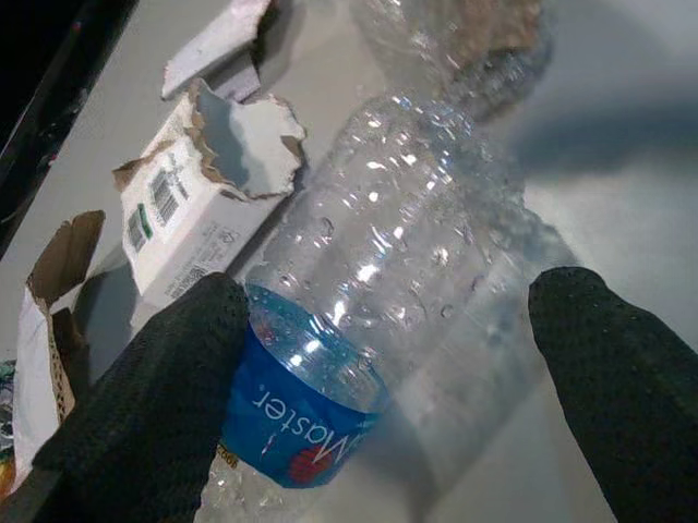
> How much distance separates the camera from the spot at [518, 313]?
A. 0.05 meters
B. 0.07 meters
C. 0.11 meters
C
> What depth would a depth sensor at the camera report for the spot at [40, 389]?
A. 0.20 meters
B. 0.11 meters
A
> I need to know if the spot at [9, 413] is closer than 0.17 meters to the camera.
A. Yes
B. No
B
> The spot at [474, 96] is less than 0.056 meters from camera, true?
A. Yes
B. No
B
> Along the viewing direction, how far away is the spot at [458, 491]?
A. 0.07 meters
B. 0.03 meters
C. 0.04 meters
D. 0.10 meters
D
